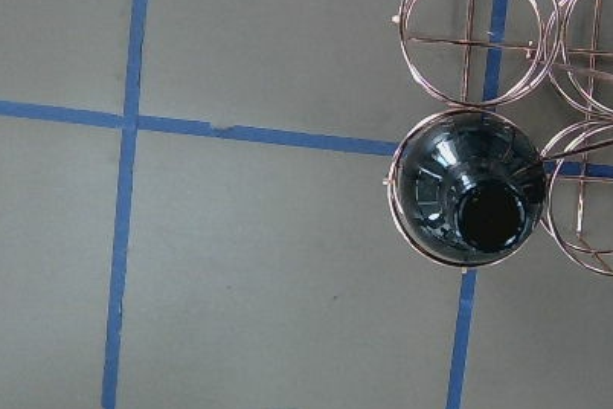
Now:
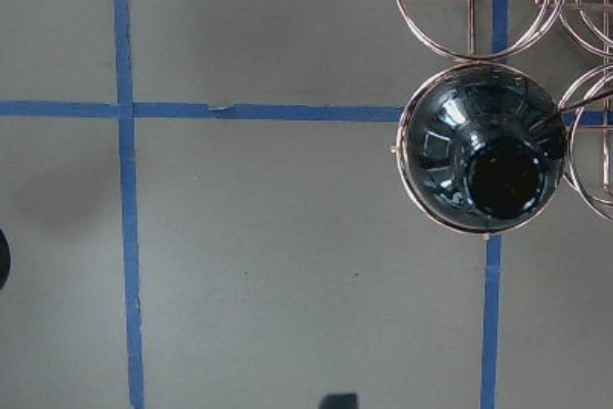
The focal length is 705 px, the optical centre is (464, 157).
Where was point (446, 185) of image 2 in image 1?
[433, 218]
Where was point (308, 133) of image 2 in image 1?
[303, 159]
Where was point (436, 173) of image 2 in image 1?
[426, 206]
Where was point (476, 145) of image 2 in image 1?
[467, 185]
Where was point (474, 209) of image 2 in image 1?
[461, 242]
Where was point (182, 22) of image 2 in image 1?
[194, 44]
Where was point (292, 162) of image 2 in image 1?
[284, 185]
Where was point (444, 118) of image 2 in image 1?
[437, 157]
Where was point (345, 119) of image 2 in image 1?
[339, 149]
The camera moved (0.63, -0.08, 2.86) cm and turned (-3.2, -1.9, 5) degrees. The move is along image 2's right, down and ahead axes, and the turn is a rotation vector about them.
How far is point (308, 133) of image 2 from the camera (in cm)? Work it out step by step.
Same point in image 1: (303, 159)
Lens distortion: small
Corrected for the turn = (303, 159) rotated by (3.2, 1.9, -5) degrees = (326, 133)
Disparity in x = 326 − 308 = 18 px
Pixels from centre = 326 − 464 = -138 px
Depth = (focal length × move right − pixels from centre × move ahead) ÷ disparity = (705 × 0.63 − (-138) × 2.86) ÷ 18 = (444.15 − (-394.68)) ÷ 18 = 838.83 ÷ 18 = 46.6 cm
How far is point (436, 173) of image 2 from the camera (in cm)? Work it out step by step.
Same point in image 1: (426, 206)
Lens distortion: small
Corrected for the turn = (426, 206) rotated by (3.2, 1.9, -5) degrees = (452, 169)
Disparity in x = 452 − 436 = 16 px
Pixels from centre = 452 − 464 = -12 px
Depth = (focal length × move right − pixels from centre × move ahead) ÷ disparity = (705 × 0.63 − (-12) × 2.86) ÷ 16 = (444.15 − (-34.32)) ÷ 16 = 478.47 ÷ 16 = 29.9 cm
